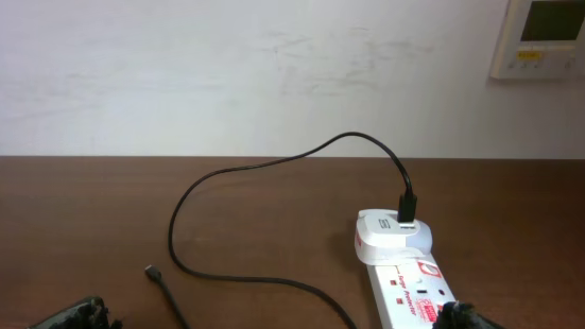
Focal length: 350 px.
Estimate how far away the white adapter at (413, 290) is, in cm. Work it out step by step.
Real span: about 6.9 cm
Edge pixels: (375, 303), (445, 281)
Span in the image = sqrt((445 - 375)^2 + (303 - 281)^2) = 73 px
Depth = focal length * real span / span in the image = 350 * 6.9 / 73 = 33.1 cm
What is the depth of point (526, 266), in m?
0.361
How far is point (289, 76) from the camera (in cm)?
55.9
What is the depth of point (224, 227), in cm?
43.4
